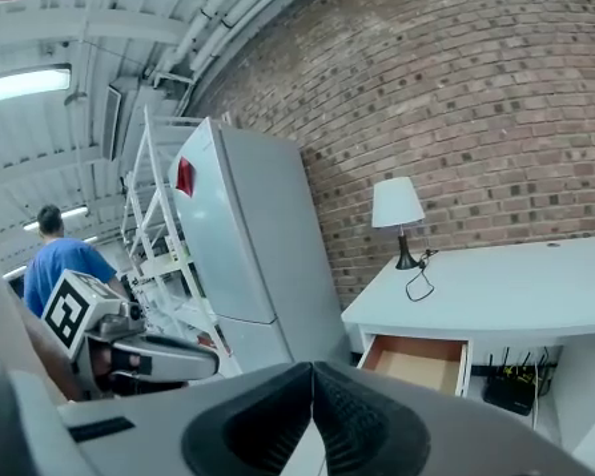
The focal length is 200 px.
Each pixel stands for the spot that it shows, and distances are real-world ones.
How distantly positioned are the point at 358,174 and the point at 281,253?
578 mm

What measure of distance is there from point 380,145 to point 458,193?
0.437 metres

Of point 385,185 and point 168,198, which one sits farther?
point 168,198

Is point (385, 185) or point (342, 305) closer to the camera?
point (385, 185)

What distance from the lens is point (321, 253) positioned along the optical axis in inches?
45.29

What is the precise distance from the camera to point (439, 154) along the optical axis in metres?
0.756

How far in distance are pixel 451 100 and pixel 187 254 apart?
5.031 feet

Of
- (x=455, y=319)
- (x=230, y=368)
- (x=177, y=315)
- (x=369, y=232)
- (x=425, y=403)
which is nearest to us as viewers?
(x=425, y=403)

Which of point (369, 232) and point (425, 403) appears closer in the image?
point (425, 403)

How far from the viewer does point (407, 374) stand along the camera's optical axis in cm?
49.0

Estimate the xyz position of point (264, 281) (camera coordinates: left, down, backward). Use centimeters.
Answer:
(13.8, 17.5, -80.7)

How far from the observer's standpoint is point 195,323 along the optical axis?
4.247ft

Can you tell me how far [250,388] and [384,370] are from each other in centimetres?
69.2

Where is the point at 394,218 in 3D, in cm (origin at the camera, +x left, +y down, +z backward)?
(-35.7, -7.8, -69.5)

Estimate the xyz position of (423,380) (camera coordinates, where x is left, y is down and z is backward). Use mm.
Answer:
(-378, 425, -441)

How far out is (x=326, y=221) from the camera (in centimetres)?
121.6

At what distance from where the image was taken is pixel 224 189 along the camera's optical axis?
73.9 cm

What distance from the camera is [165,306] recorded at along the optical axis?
1.945 metres

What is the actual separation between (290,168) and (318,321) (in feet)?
2.759

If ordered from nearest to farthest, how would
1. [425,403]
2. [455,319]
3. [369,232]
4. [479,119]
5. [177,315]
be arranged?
[425,403] < [455,319] < [479,119] < [369,232] < [177,315]

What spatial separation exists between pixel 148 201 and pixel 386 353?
256.4cm

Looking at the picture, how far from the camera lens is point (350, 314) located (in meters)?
0.544

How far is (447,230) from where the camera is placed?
2.606ft
